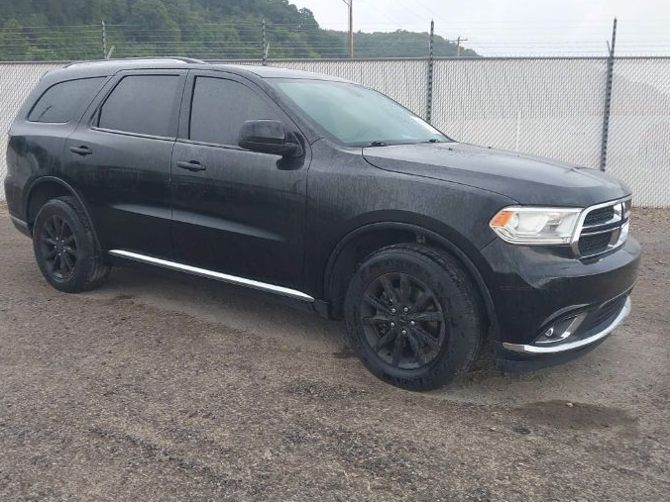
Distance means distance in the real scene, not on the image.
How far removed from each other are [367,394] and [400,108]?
7.73ft

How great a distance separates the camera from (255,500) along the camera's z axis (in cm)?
255

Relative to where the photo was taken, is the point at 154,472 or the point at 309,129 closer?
the point at 154,472

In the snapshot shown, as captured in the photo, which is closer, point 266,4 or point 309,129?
point 309,129

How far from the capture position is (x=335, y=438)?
3062mm

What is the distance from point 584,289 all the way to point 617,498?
1.01 metres

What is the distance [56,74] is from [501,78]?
701 centimetres

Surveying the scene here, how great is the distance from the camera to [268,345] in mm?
4265

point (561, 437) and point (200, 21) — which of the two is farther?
point (200, 21)

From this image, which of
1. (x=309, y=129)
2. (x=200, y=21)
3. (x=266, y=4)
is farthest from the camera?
(x=266, y=4)

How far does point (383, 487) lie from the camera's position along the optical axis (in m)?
2.66

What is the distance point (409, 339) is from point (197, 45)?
10.8m

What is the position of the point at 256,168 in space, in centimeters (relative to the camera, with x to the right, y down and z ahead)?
(-48, -50, 397)

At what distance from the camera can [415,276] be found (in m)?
3.41

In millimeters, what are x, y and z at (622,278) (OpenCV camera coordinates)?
(1525, 146, 3528)

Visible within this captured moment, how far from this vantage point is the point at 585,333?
3458 mm

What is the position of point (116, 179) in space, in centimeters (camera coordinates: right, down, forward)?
(-157, -51, 468)

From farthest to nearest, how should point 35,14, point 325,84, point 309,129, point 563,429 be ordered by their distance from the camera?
point 35,14 → point 325,84 → point 309,129 → point 563,429

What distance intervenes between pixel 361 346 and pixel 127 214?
205cm

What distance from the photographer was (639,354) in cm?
419

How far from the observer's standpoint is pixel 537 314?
320 centimetres

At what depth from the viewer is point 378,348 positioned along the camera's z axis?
3628mm

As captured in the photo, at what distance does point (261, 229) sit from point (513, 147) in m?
7.39
